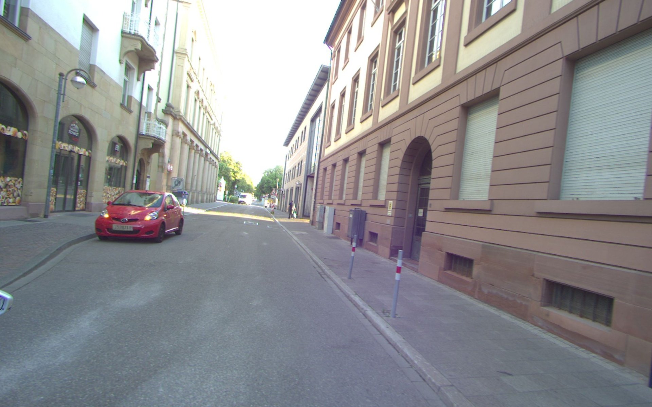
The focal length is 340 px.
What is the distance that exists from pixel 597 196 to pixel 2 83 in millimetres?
13701

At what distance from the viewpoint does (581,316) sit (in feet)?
15.2

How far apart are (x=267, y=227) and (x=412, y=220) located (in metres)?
11.3

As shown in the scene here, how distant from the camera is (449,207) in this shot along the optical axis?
779 centimetres

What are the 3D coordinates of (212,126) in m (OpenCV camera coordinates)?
(-16.08, -11.55, 46.64)

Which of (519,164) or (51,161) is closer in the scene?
(519,164)

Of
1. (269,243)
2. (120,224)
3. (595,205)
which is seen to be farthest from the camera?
(269,243)

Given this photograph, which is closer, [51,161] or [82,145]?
[51,161]

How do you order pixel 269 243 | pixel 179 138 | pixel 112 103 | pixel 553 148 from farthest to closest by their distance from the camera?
pixel 179 138 → pixel 112 103 → pixel 269 243 → pixel 553 148

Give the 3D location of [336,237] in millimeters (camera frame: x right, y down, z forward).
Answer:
(436, 1230, 17355)

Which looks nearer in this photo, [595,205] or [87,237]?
[595,205]

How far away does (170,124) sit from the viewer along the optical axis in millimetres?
27087

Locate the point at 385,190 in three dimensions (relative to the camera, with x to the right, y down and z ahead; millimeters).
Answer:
(2160, -808, 12535)

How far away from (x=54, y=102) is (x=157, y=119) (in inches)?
510

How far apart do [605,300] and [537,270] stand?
3.10 feet

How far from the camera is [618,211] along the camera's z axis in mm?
4158

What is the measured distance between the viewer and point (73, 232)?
9228 millimetres

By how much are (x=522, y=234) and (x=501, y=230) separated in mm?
496

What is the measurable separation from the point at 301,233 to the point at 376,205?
719 centimetres

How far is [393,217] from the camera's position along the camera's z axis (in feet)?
36.1

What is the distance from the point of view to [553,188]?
17.2ft

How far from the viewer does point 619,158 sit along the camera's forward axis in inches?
178

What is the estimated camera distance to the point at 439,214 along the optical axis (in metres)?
8.25
